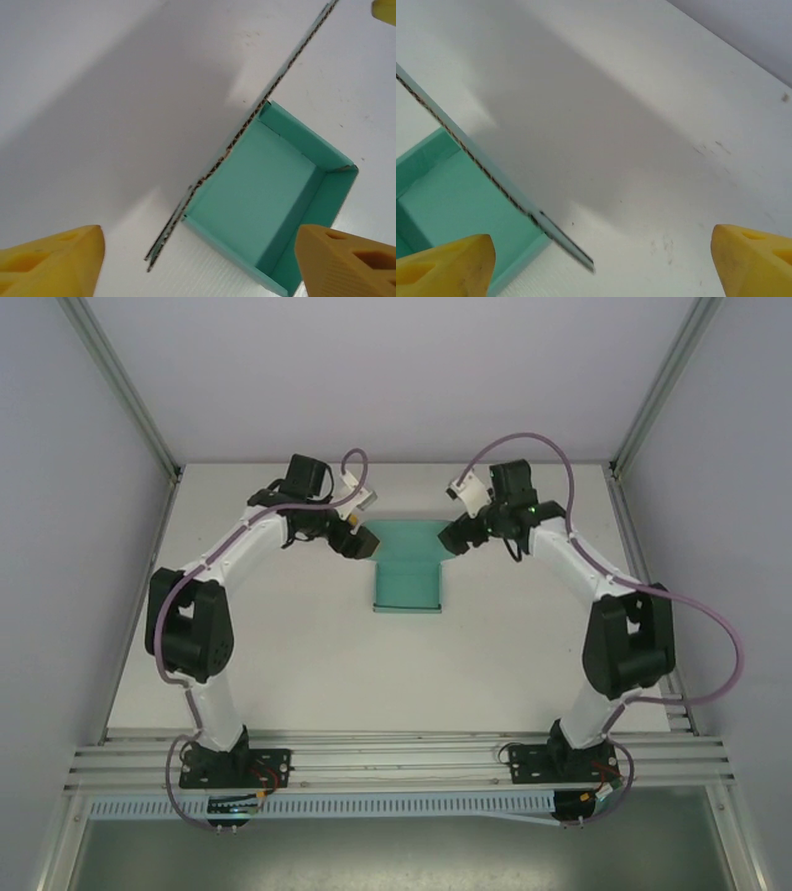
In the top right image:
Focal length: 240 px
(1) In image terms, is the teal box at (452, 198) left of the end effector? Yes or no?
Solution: yes
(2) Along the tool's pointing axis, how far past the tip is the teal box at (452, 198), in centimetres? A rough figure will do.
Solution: 13 cm
